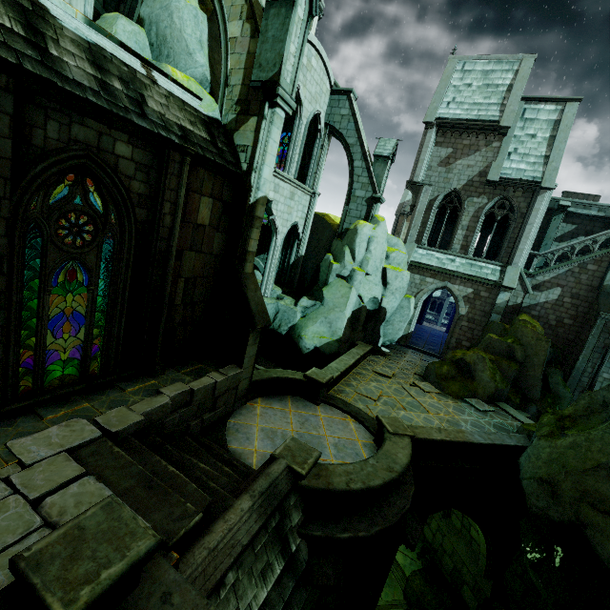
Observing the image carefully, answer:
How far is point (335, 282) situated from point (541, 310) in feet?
47.4

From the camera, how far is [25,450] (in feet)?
16.3

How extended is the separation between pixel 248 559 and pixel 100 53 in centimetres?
974

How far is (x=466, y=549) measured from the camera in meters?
13.5

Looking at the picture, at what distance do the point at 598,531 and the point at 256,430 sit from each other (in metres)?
9.01

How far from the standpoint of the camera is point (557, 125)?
2014 cm

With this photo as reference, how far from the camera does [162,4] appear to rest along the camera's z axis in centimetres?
874

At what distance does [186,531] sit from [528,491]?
31.9 feet

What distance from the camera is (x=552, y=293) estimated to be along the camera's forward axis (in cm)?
2027

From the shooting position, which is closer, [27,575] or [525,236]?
[27,575]

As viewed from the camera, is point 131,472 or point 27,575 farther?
point 131,472

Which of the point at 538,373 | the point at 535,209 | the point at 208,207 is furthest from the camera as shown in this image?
the point at 535,209

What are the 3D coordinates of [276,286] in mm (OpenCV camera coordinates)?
(-1989, -1315, 21578)

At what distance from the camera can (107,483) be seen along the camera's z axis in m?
4.86

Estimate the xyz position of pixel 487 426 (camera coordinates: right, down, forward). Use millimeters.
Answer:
(8004, 5329, 13375)

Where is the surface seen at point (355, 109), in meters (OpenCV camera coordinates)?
(3.21, -12.32, 19.19)

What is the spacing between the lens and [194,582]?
433 cm

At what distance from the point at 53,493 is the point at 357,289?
52.5ft

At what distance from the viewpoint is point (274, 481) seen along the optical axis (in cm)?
628

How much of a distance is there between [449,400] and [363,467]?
924cm

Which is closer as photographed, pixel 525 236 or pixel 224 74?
pixel 224 74

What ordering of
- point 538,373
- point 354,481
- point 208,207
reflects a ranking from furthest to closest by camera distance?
point 538,373, point 208,207, point 354,481

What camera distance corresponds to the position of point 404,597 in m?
13.2
